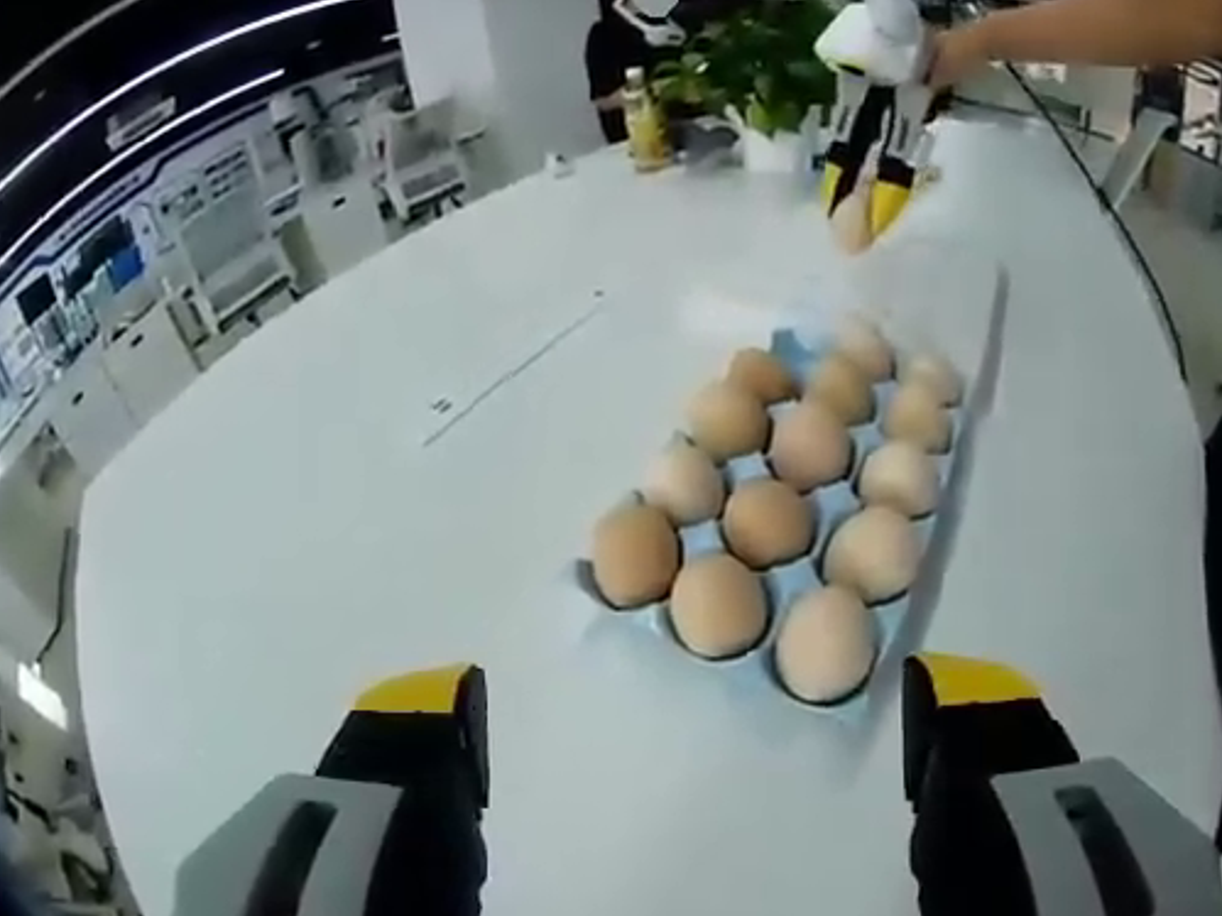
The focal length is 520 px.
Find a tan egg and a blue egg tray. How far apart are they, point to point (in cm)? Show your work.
Tan egg: at (721, 613), depth ≈ 19.4 cm
Blue egg tray: at (797, 576), depth ≈ 20.9 cm
Gap across the image ≈ 3.5 cm
Depth gap = 20.9 − 19.4 = 1.5 cm
Straight-line distance = √(gap across the image² + depth gap²) = √(3.5² + 1.5²) = 3.8 cm
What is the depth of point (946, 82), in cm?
29.5
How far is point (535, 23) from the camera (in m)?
2.387
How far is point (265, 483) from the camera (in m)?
0.353
